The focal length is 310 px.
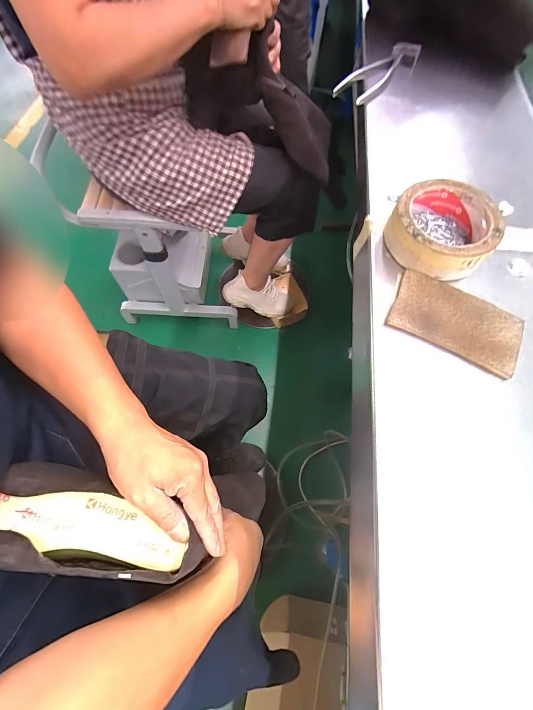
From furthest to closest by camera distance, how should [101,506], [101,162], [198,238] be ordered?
[198,238], [101,162], [101,506]

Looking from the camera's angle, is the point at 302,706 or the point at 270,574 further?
the point at 270,574

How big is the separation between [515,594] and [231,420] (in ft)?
1.198

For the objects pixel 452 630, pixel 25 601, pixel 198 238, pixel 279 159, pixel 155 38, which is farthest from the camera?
pixel 198 238

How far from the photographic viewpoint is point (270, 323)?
1.088 metres

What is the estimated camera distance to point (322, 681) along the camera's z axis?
2.124ft

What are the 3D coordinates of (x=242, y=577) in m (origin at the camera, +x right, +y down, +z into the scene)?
(-0.027, 0.250, 0.342)

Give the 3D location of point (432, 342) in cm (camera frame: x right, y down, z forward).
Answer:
(15.1, -1.1, 27.7)

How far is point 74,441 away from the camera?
0.379 meters

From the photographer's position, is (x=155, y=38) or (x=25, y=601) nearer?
(x=25, y=601)

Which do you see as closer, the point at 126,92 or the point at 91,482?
the point at 91,482

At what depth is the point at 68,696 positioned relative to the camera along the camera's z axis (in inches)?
8.20

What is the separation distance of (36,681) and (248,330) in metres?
0.950

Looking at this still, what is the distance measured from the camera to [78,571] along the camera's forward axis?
27.2 centimetres

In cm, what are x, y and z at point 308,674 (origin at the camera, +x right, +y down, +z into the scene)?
(9.0, 68.8, 65.6)

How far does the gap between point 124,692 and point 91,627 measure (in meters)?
0.057

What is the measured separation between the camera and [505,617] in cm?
21.2

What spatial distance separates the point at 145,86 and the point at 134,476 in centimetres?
64.3

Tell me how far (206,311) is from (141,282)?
213 millimetres

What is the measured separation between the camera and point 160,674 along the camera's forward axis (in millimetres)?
242

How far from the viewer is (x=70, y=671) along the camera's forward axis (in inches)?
8.69

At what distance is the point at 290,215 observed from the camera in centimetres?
71.1

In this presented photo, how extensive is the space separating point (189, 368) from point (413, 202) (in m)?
0.362
